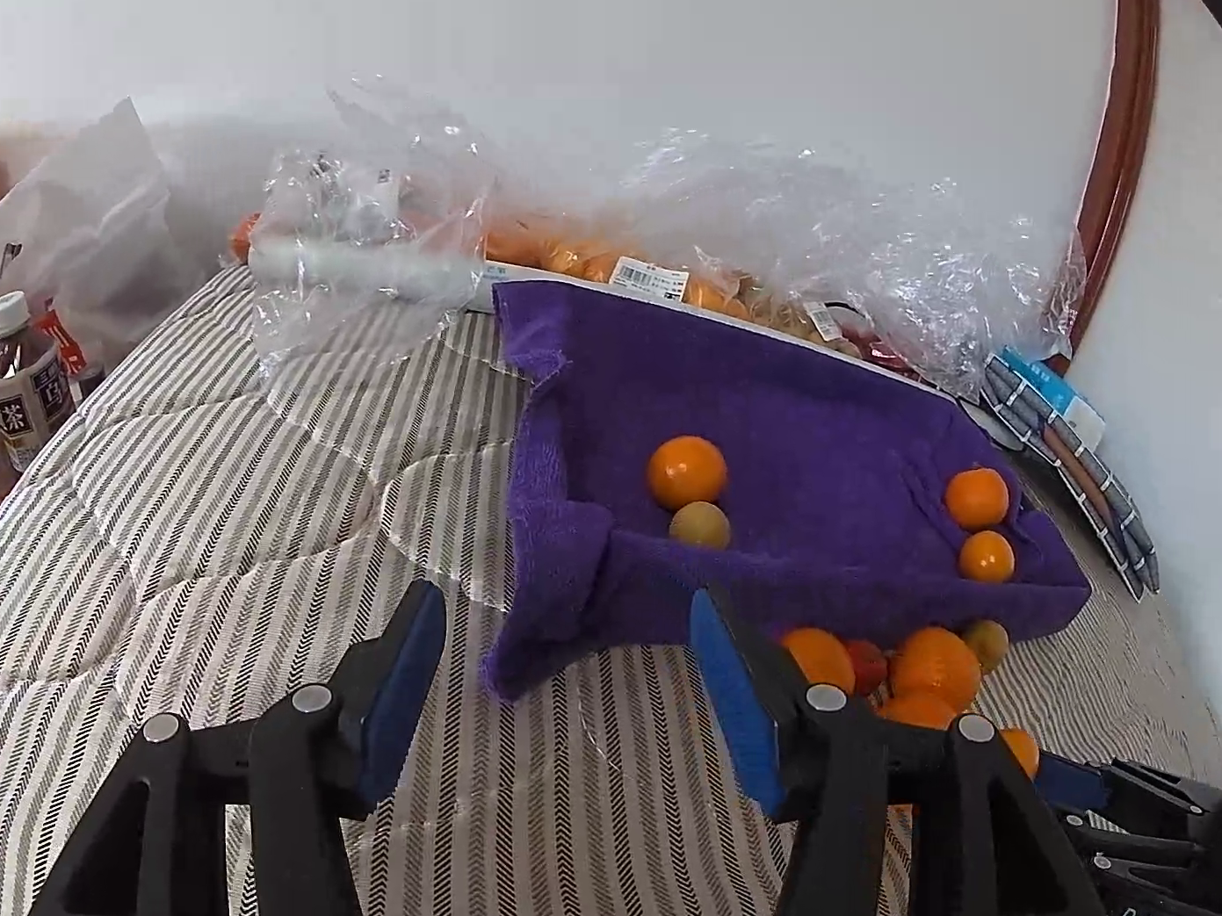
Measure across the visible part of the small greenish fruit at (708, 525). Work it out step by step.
Actual size ≈ 2.3 cm
Endpoints: (672, 519), (730, 529)
Size in pixels = √((730 − 672)² + (529 − 519)²) = 59 px
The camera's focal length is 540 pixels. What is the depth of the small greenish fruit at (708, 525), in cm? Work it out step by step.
Depth = focal length × actual size / size in pixels = 540 × 2.3 / 59 = 21.1 cm
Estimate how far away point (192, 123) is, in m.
0.355
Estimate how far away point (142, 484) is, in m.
0.168
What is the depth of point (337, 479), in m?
0.202
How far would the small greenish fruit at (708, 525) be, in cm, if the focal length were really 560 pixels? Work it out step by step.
Depth = focal length × actual size / size in pixels = 560 × 2.3 / 59 = 21.8 cm
